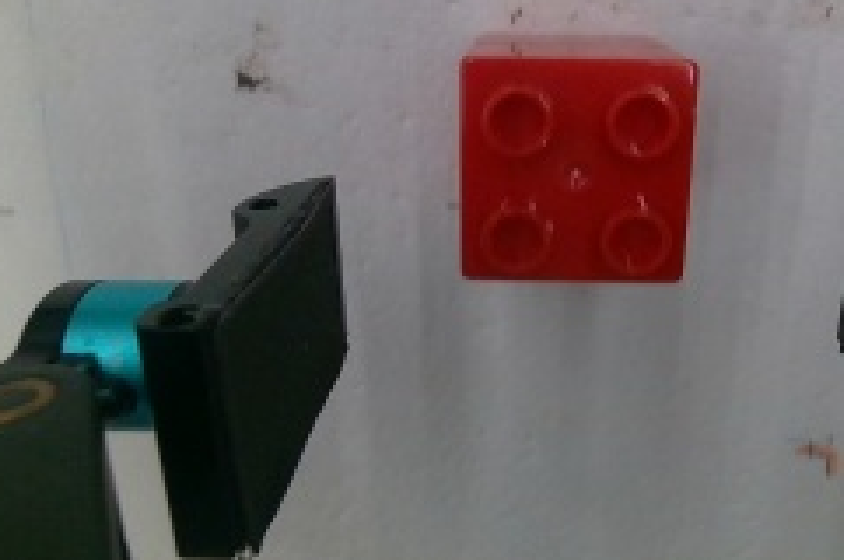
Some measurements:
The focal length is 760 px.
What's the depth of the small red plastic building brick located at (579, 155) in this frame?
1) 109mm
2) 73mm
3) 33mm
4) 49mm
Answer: 1
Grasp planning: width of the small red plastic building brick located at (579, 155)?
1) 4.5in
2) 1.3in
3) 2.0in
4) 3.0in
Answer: 2
